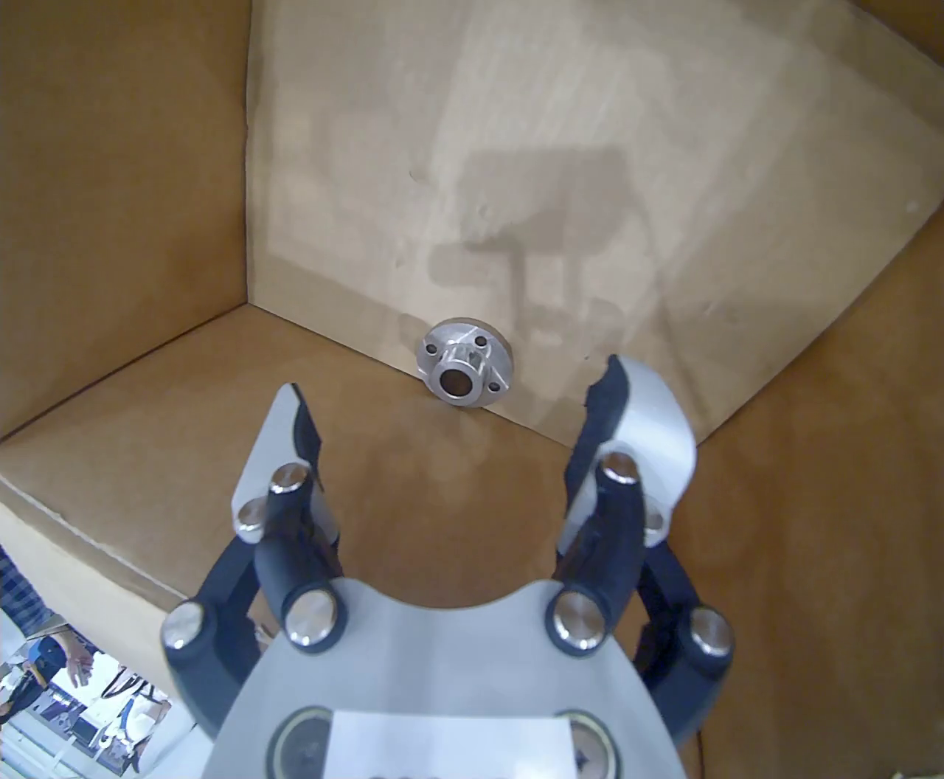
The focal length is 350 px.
To grasp the metal flange, what opening width is needed? Answer: My estimate is 5.6 centimetres.
Of the box and the metal flange, which sits deeper in the scene? Answer: The metal flange is deeper.
